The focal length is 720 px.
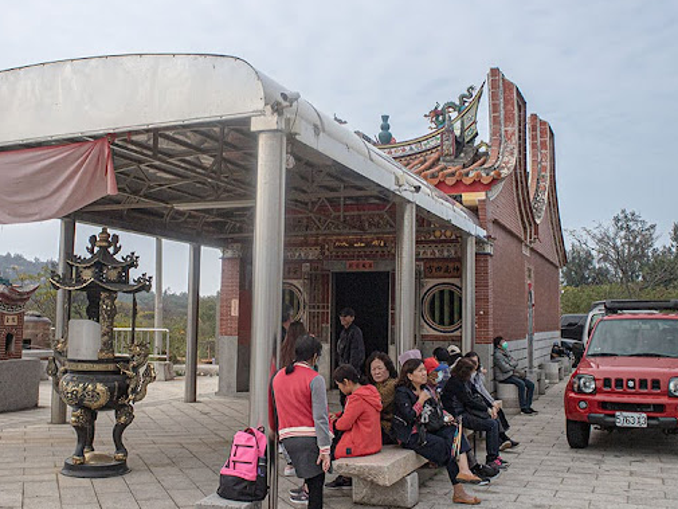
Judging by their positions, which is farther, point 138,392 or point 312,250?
point 312,250

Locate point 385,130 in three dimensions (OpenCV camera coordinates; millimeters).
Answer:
(1221, -3240, 18778)

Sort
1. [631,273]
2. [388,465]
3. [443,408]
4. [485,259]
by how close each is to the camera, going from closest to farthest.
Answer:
[388,465] → [443,408] → [485,259] → [631,273]

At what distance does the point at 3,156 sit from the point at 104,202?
401cm

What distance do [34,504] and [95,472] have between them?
1049 mm

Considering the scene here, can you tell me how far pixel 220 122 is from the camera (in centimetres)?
568

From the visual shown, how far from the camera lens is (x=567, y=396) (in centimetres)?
915

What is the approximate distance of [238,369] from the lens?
14.8 m

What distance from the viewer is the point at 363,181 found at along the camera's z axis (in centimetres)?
821

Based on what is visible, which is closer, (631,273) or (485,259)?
(485,259)

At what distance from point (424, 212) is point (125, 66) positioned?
5220mm

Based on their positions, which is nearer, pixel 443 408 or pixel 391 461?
pixel 391 461

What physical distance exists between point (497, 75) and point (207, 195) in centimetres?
857

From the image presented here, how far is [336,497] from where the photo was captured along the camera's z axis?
6.69 metres

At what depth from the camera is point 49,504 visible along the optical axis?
6009mm

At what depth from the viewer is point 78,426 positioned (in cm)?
699

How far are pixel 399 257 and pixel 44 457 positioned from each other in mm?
4680

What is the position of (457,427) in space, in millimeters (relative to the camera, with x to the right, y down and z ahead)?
(1120, 1648, 6961)

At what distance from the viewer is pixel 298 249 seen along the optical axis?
1492 centimetres

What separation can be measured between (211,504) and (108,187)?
290 cm

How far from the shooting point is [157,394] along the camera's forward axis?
15126mm

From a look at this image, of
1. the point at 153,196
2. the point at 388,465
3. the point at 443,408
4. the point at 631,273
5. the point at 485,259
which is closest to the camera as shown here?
the point at 388,465

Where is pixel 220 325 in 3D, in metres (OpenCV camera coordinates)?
(-2.54, 1.52, 15.31)
